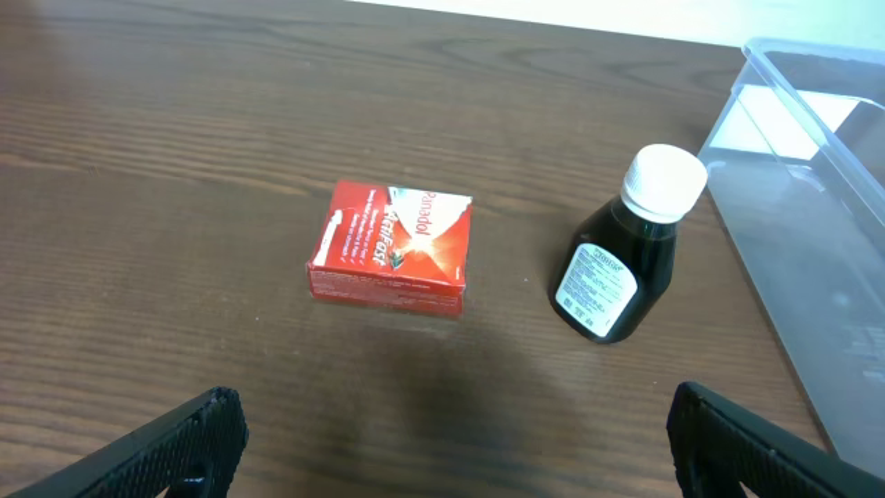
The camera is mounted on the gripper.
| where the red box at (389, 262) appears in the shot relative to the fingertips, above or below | above |
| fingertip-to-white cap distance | 5.5 inches |
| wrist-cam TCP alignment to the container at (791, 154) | 8.6 inches to the right; 0.1 inches up |
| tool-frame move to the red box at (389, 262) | 1.2 inches to the left; 1.6 inches down; 5.7 inches forward |
